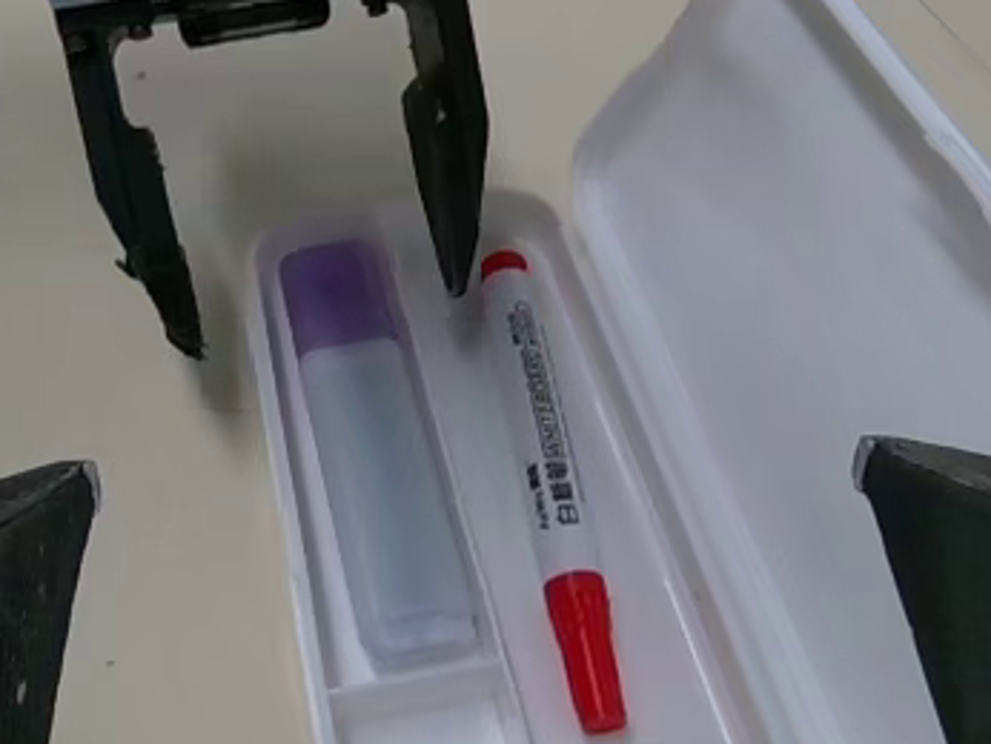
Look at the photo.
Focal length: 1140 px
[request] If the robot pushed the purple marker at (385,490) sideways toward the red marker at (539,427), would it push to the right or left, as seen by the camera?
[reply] right
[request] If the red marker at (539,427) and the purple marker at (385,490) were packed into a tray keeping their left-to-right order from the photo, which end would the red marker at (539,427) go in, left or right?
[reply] right
